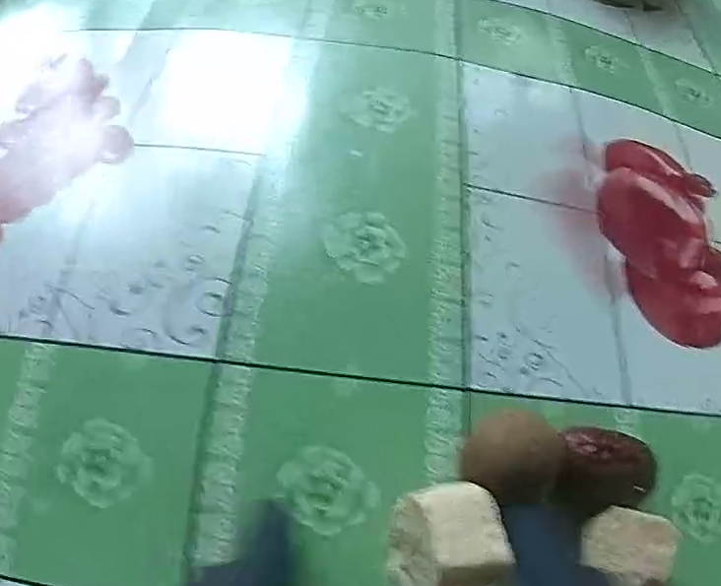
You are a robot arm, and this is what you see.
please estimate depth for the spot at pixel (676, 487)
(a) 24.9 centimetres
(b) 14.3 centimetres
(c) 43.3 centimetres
b
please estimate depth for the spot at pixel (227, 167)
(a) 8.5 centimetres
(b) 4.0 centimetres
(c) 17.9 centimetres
c
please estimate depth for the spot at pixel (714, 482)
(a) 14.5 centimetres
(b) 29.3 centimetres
a
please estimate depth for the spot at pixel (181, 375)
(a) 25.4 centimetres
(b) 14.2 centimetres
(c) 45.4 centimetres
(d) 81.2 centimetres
b
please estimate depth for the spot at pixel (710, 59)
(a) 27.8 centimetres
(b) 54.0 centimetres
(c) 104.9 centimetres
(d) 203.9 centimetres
a
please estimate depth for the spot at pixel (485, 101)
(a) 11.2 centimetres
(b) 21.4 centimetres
b
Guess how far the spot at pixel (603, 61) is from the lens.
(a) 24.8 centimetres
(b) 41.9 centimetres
a
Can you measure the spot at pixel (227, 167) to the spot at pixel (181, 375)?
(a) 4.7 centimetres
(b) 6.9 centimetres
b
